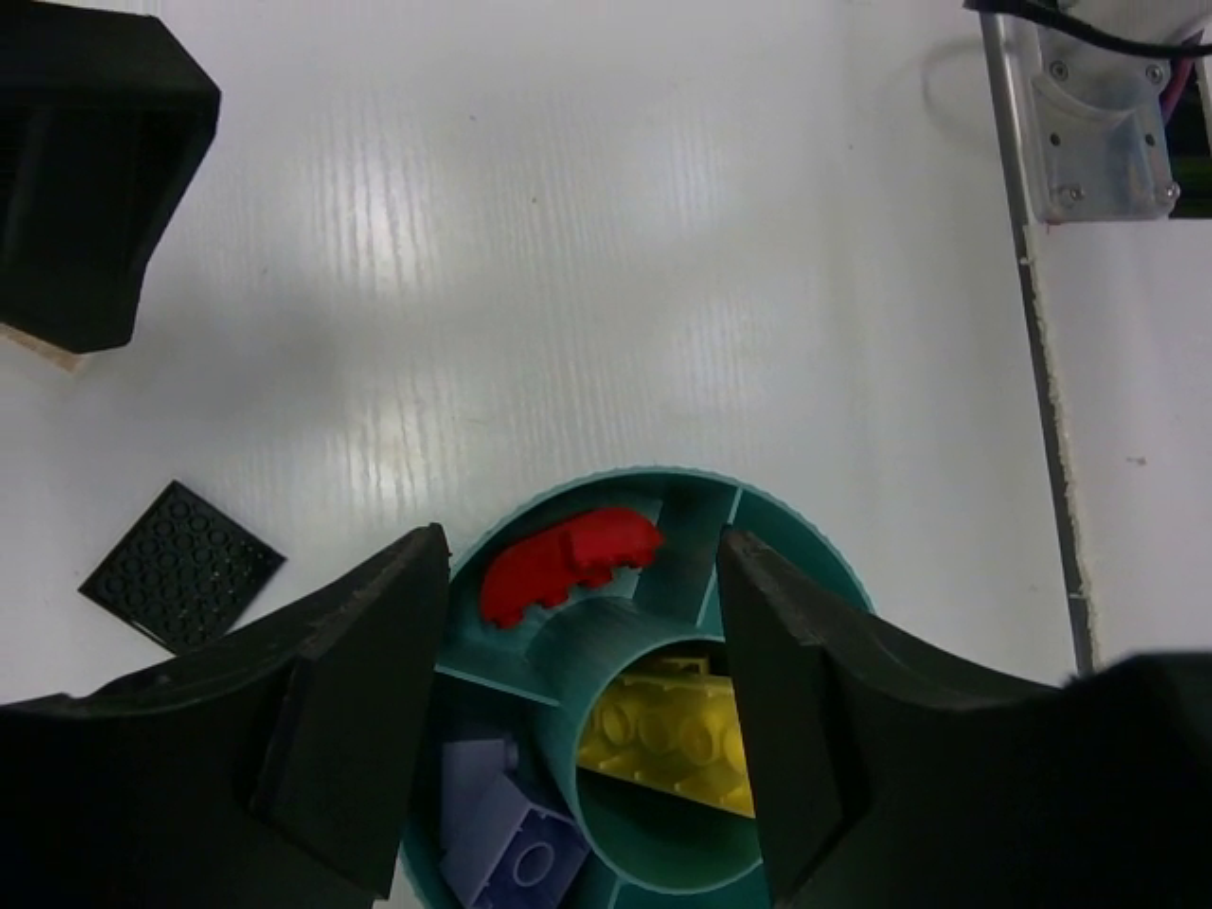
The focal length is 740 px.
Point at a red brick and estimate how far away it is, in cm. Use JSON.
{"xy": [569, 563], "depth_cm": 23.0}
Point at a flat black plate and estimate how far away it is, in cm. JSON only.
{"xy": [182, 567], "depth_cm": 25.9}
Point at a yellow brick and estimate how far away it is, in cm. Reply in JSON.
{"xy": [667, 730], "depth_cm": 20.3}
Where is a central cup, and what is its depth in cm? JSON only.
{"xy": [567, 659], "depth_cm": 20.7}
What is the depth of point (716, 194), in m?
0.33
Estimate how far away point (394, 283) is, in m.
0.29
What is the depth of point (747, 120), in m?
0.33
